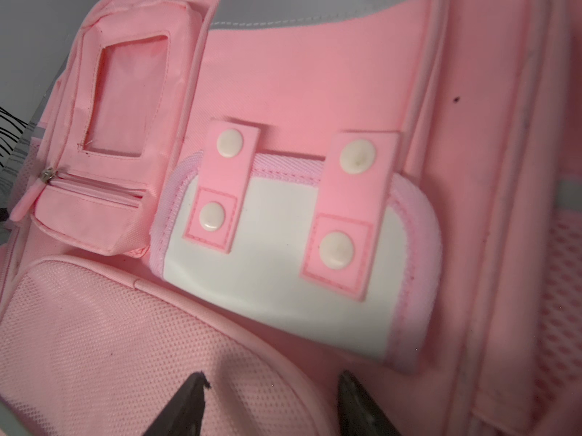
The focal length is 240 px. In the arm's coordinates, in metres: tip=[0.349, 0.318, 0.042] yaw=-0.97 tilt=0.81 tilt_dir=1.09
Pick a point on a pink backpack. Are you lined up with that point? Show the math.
Pink backpack: pixel (319, 189)
Where the gripper would land if lowered straight down: (274, 358)
Error right in the image: about 0.021 m
Error up in the image: about 0.059 m
Image right, in the arm's axes = (cos(yaw), sin(yaw)) = (cos(-0.97), sin(-0.97)) = (0.565, -0.825)
Image up, in the arm's axes = (-sin(yaw), cos(yaw)) = (0.825, 0.565)
Move = error right * image right + error up * image up = 0.021 * (0.565, -0.825) + 0.059 * (0.825, 0.565) = (0.061, 0.016) m
Goal = tip + move = (0.349, 0.318) + (0.061, 0.016) = (0.410, 0.334) m
Length of the move = sqrt(0.061^2 + 0.016^2) = 0.063 m
Lined up (within 0.02 m)? 0.063 >= 0.02, so no
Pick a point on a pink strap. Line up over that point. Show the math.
Pink strap: pixel (357, 170)
Where the gripper would land if lowered straight down: (274, 358)
Error right in the image: about 0.036 m
Error up in the image: about 0.065 m
Image right, in the arm's axes = (cos(yaw), sin(yaw)) = (cos(-0.97), sin(-0.97)) = (0.565, -0.825)
Image up, in the arm's axes = (-sin(yaw), cos(yaw)) = (0.825, 0.565)
Move = error right * image right + error up * image up = 0.036 * (0.565, -0.825) + 0.065 * (0.825, 0.565) = (0.074, 0.007) m
Goal = tip + move = (0.349, 0.318) + (0.074, 0.007) = (0.423, 0.325) m
Length of the move = sqrt(0.074^2 + 0.007^2) = 0.074 m
Already lined up (within 0.02 m)? 0.074 >= 0.02, so no
